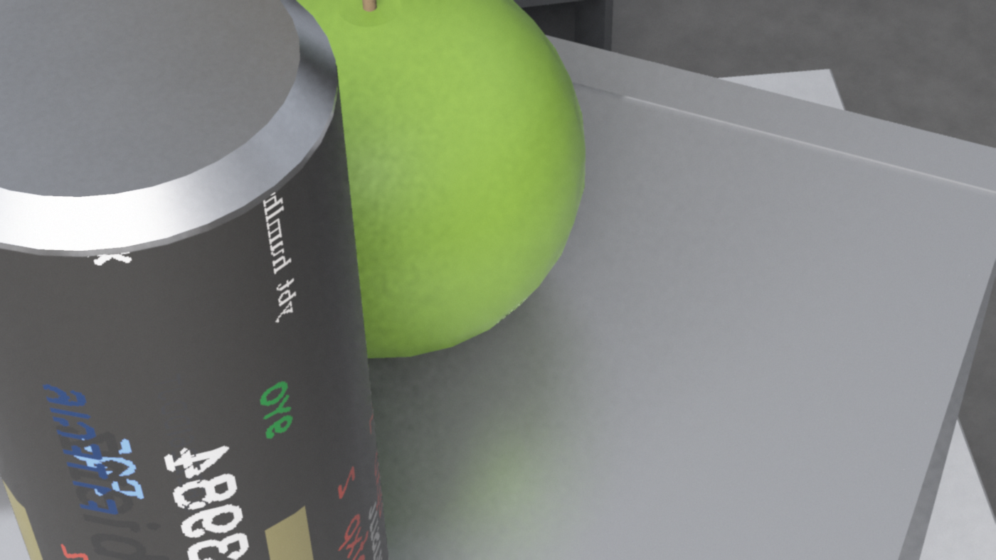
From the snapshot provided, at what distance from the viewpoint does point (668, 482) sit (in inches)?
13.04

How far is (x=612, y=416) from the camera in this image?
1.123 ft

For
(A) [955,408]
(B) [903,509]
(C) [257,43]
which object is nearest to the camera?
(C) [257,43]

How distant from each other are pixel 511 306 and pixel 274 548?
0.339 feet

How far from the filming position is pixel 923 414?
34.1 centimetres

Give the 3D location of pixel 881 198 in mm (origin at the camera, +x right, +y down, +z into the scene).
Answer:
(82, -17, 383)

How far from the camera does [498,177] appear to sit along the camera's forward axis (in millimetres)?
310

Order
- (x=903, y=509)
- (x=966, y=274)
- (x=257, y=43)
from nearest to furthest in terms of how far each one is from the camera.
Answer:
(x=257, y=43)
(x=903, y=509)
(x=966, y=274)

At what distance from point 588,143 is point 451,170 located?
96 millimetres

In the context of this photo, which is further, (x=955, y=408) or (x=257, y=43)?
(x=955, y=408)

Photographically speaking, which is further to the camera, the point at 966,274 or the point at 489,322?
the point at 966,274

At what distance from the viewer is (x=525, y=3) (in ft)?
7.43

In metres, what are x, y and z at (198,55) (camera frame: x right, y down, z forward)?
(-0.035, -0.026, 0.208)

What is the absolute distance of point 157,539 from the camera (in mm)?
230

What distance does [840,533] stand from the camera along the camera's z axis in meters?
0.32

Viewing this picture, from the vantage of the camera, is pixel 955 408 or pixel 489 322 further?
pixel 955 408

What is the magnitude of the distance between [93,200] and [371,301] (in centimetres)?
12.5

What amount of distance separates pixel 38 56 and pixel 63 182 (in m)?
0.02

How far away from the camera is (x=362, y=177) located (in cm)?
30.3

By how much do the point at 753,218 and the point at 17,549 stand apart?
0.539ft

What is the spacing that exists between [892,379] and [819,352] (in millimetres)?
15

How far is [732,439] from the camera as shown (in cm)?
33.8

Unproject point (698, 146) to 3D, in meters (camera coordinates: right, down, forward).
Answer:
(0.045, -0.030, 0.395)
